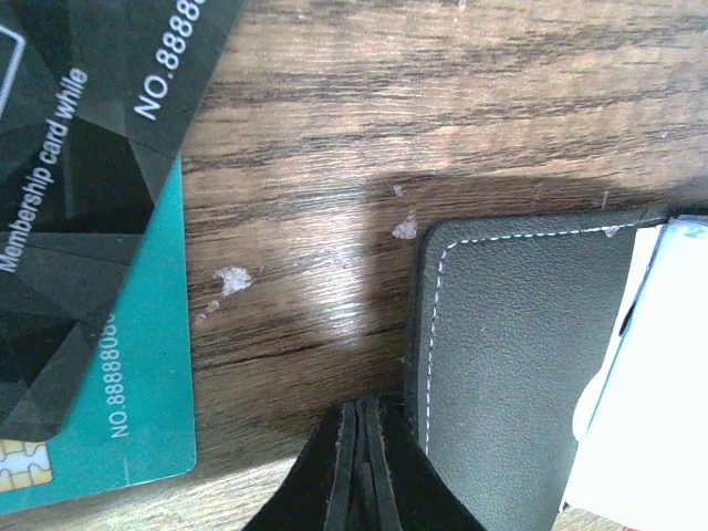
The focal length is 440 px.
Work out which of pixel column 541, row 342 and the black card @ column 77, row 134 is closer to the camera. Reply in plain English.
Depth-wise, of pixel column 541, row 342 and the black card @ column 77, row 134, the nearer is the black card @ column 77, row 134.
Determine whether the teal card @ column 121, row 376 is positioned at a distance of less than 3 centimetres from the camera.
no
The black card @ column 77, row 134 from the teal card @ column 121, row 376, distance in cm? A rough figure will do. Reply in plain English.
A straight line from the black card @ column 77, row 134 to the teal card @ column 121, row 376 would be 4 centimetres long.
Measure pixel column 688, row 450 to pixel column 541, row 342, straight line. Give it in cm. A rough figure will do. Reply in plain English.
The distance from pixel column 688, row 450 to pixel column 541, row 342 is 7 centimetres.
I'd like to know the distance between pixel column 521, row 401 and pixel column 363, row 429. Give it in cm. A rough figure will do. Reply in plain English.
A straight line from pixel column 521, row 401 to pixel column 363, row 429 would be 4 centimetres long.
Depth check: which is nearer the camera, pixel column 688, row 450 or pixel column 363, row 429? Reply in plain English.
Of pixel column 688, row 450 and pixel column 363, row 429, the shallower in depth is pixel column 363, row 429.
